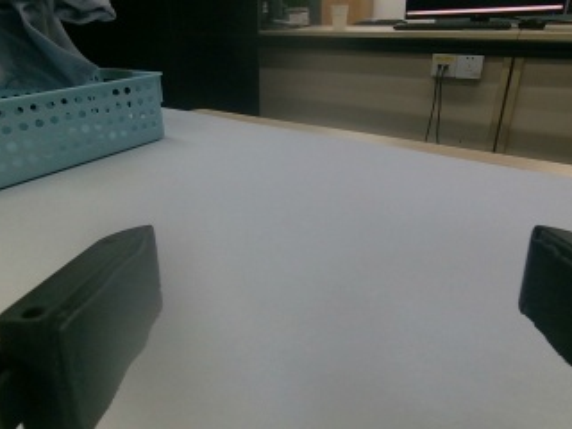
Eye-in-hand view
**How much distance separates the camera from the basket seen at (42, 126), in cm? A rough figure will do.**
40

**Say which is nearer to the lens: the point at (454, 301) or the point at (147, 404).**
point at (147, 404)

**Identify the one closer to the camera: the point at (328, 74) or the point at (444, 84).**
point at (444, 84)

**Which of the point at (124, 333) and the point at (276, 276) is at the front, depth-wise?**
point at (124, 333)

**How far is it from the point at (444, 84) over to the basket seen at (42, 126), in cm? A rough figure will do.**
136

